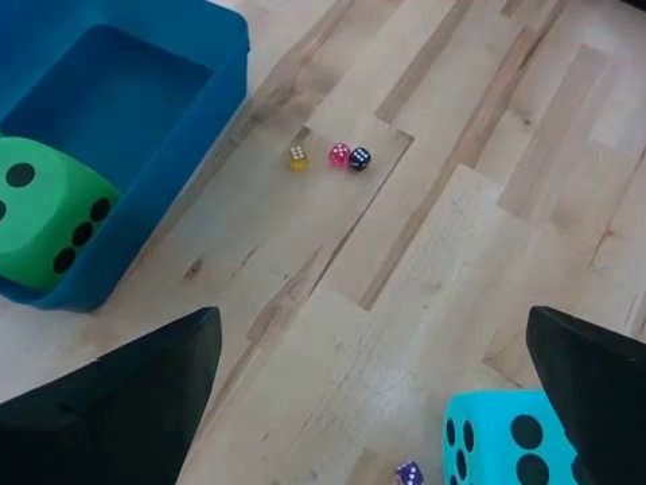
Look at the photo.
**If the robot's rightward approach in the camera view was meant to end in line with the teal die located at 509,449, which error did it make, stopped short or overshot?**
stopped short

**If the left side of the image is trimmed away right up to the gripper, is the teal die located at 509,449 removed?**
no

